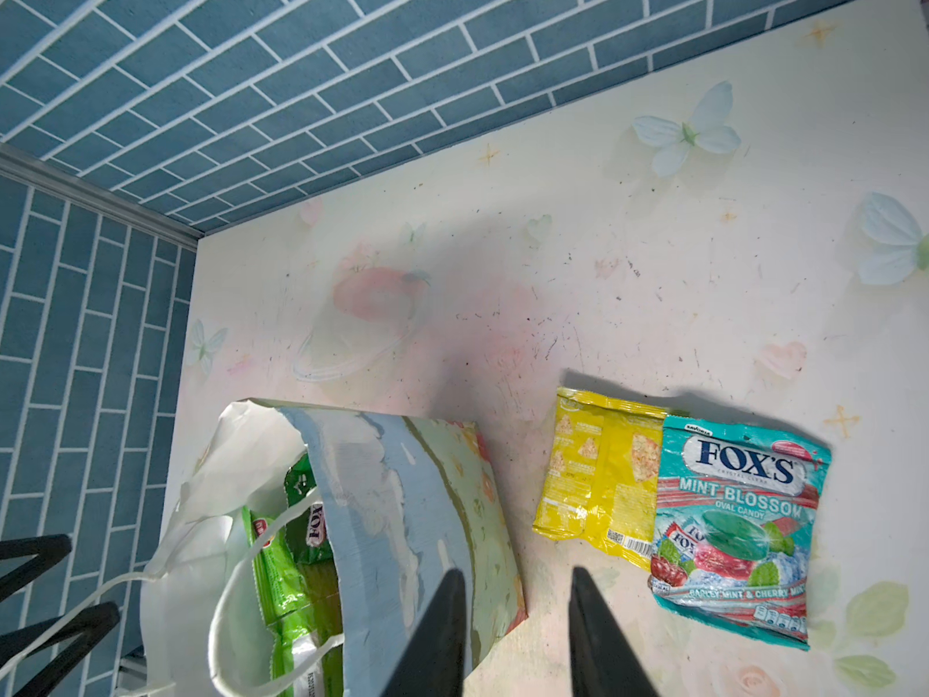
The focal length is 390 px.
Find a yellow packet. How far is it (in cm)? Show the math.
Location: (602, 470)
Opposite edges: (548, 468), (656, 488)
Size in the image = sqrt((656 - 548)^2 + (488 - 468)^2) = 110 px
True size: about 10.4 cm
Depth = focal length * true size / size in the image = 390 * 10.4 / 110 = 36.9 cm
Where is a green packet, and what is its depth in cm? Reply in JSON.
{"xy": [305, 531], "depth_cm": 31.9}
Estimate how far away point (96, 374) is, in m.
0.676
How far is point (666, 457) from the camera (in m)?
0.364
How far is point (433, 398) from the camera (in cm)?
51.1
